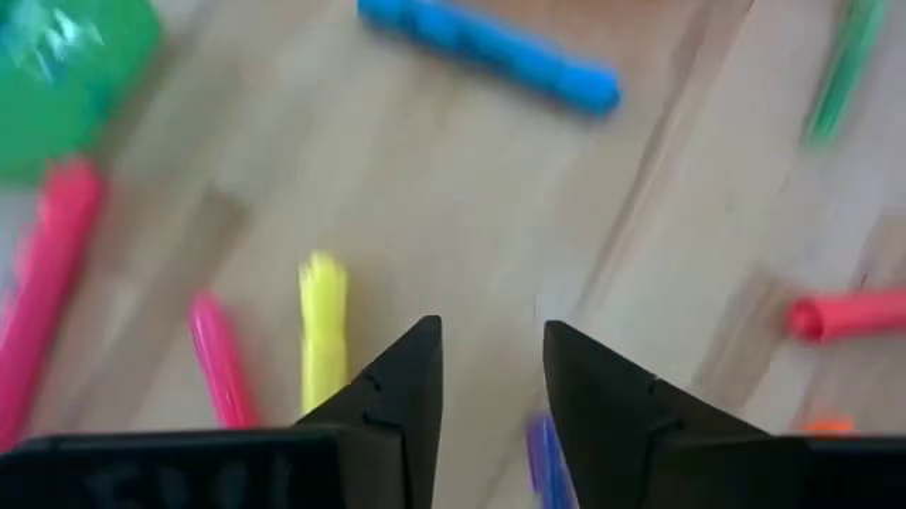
- How far does the hand need to go straight ahead to be even with the purple marker located at column 545, row 453? A rough figure will do.
- 4cm
- By how much should the gripper move forward to bring its tips level with the yellow marker located at column 324, row 337? A rough figure will do.
- 5cm
- How much lateral travel brings the tool tip in line with the yellow marker located at column 324, row 337? A rough figure will do.
- Left by 6cm
- Is the purple marker located at column 545, row 453 right of the gripper or left of it?
- Right
- In the wrist-mounted camera's frame, is an up or a down shift needed to point at the purple marker located at column 545, row 453?
- Down
